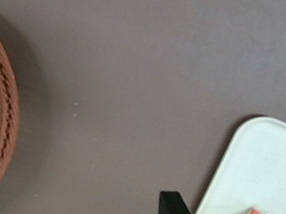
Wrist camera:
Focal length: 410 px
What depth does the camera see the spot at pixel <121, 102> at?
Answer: Looks like 48.3cm.
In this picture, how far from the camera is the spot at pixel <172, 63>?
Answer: Roughly 47.6cm from the viewpoint.
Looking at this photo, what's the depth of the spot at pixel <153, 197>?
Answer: About 50.9cm.
